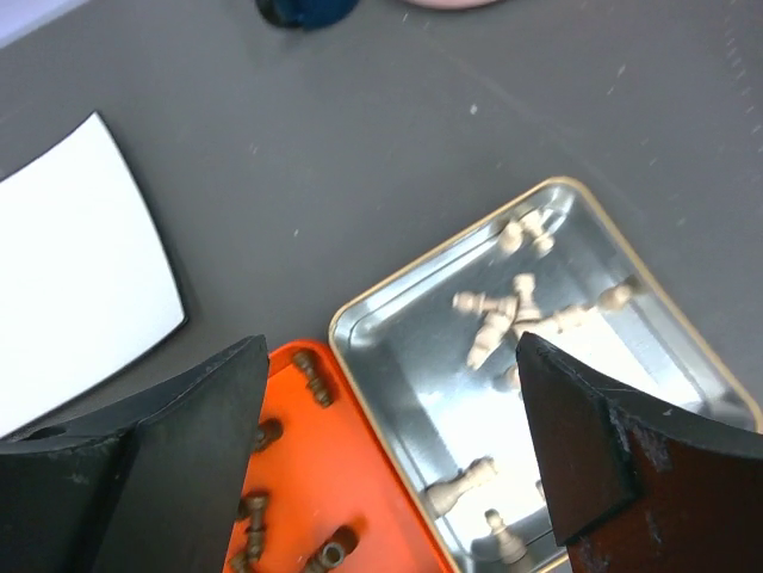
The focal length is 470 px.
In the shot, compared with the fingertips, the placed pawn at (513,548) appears lower.
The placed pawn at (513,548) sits 20.5 centimeters from the gripper's fingertips.
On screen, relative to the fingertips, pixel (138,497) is lower.
